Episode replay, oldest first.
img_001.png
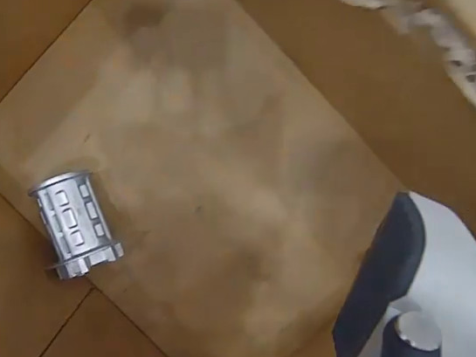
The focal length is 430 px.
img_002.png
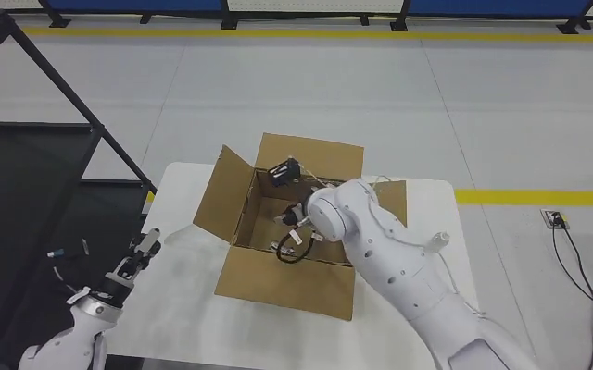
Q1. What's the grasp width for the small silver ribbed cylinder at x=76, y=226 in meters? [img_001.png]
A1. 0.039m

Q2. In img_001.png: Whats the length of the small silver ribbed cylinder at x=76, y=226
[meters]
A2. 0.067m

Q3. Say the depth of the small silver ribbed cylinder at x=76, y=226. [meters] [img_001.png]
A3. 0.285m

